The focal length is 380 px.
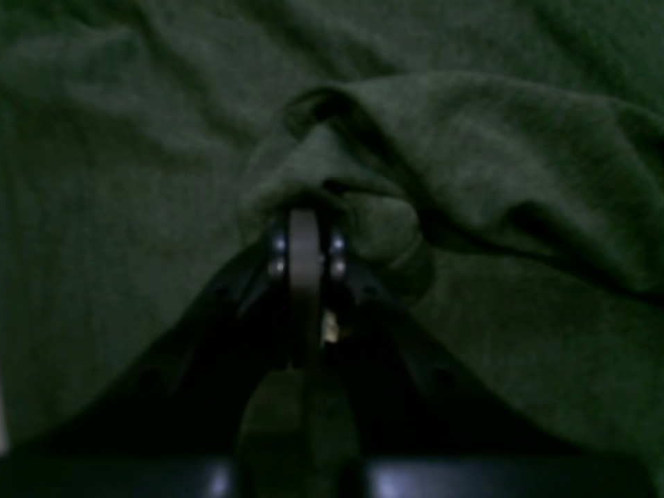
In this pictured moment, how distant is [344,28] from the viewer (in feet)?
0.43

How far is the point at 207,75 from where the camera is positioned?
0.427 feet

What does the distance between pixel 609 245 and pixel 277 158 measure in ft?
0.35

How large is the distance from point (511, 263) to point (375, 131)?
2.55 inches

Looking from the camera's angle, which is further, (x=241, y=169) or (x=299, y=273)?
(x=241, y=169)

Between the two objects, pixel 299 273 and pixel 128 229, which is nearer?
pixel 299 273

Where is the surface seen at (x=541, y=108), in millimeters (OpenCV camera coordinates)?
(62, -42, 118)

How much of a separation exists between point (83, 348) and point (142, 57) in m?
0.11

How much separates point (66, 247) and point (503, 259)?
0.16 meters

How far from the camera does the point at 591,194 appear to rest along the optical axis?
120mm

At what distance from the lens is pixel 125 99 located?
0.424ft

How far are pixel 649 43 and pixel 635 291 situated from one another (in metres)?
0.08

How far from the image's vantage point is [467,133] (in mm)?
117

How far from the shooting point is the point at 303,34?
5.13 inches

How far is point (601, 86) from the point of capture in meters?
0.13

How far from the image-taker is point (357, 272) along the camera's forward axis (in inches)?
3.72

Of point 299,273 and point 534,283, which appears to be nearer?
point 299,273

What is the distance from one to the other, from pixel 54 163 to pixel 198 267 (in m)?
0.07

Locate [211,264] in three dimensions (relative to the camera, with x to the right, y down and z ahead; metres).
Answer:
(-0.044, 0.006, 0.134)

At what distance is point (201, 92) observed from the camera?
0.429ft

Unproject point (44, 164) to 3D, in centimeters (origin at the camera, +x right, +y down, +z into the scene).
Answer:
(-10.8, -3.2, 13.2)
